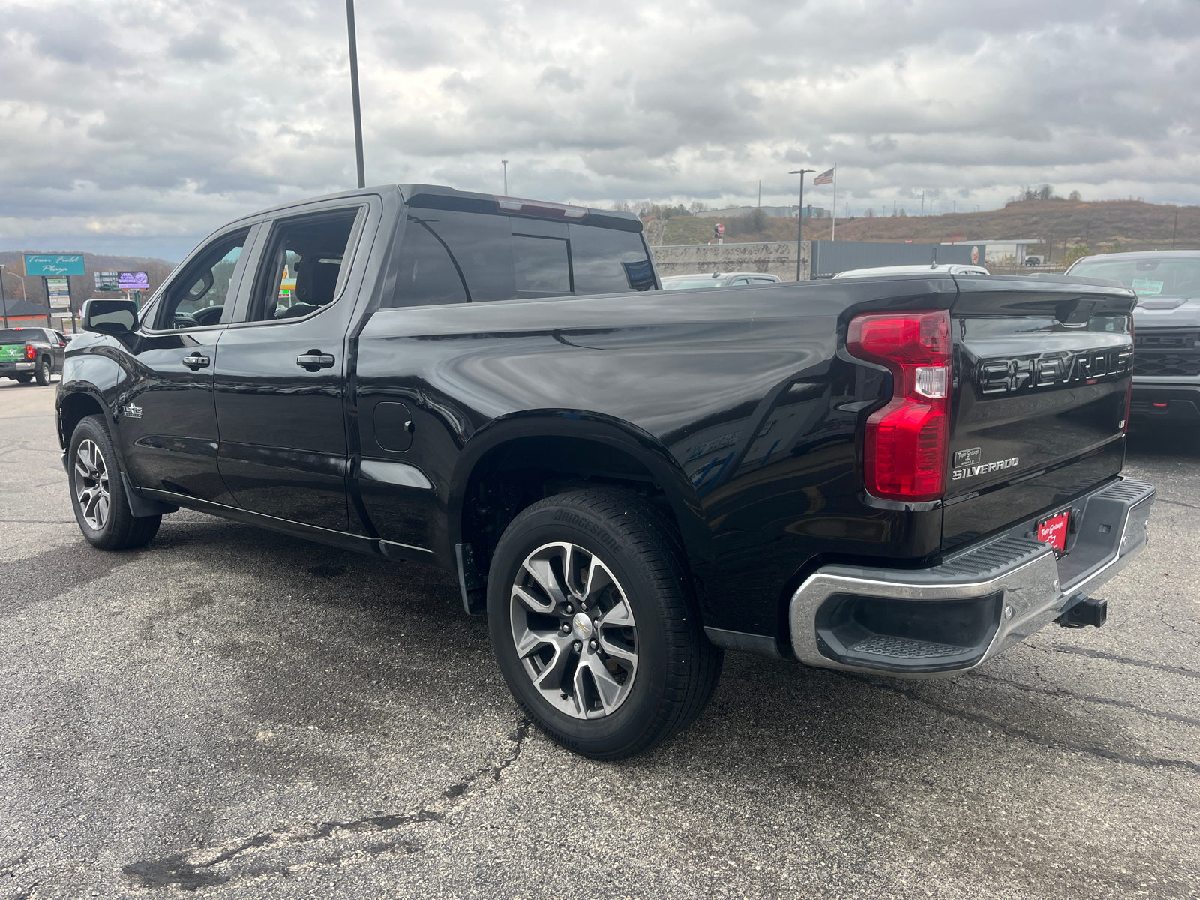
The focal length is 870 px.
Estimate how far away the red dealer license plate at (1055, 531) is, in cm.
282.4
